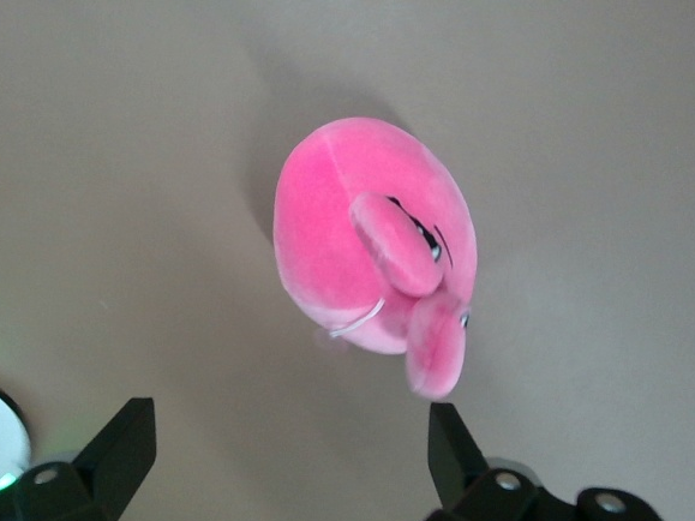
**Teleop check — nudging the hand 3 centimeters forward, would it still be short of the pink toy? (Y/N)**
Y

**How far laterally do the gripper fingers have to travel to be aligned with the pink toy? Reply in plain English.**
Around 3.7 centimeters to the right.

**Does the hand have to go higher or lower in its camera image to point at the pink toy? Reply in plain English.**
Needs to go up.

